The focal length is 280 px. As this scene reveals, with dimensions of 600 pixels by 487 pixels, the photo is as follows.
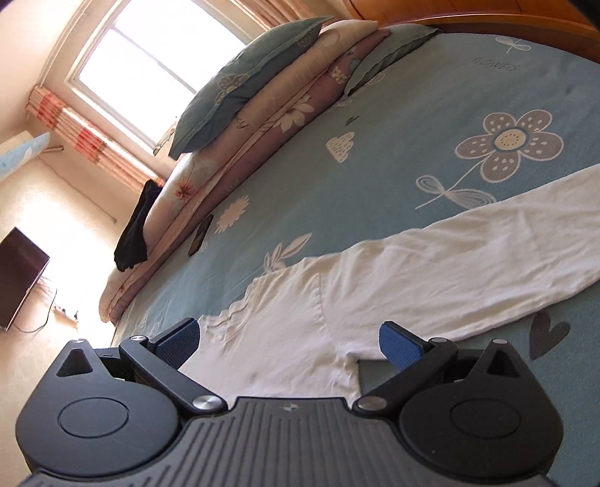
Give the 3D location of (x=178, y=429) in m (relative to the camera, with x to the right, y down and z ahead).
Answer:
(-0.023, 0.036, 0.047)

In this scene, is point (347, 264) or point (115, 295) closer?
point (347, 264)

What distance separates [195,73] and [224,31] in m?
0.481

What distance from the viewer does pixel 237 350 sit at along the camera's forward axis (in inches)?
16.64

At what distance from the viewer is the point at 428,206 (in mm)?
313

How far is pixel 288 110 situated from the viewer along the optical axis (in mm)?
834

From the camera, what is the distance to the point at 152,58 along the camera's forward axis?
5.982 feet

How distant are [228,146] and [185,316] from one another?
0.574 metres

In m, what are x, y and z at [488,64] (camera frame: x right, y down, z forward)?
(0.391, -0.381, 0.344)

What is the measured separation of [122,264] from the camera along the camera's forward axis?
1043mm

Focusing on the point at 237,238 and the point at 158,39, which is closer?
the point at 237,238

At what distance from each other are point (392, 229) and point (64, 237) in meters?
2.558

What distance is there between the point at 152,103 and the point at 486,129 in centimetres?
275.3

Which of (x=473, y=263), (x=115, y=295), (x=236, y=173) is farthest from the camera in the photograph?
(x=115, y=295)

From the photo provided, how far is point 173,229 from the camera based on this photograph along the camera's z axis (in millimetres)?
1050

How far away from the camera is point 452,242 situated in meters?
0.255

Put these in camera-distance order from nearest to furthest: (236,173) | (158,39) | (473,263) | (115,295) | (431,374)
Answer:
(431,374)
(473,263)
(236,173)
(115,295)
(158,39)

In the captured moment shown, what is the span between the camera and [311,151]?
67.4 centimetres

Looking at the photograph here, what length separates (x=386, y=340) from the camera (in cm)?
12.1

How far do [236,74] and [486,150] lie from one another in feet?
2.550

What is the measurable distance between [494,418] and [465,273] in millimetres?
223

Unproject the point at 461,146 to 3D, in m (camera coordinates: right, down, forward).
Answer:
(0.240, -0.157, 0.318)

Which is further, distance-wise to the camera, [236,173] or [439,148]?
[236,173]
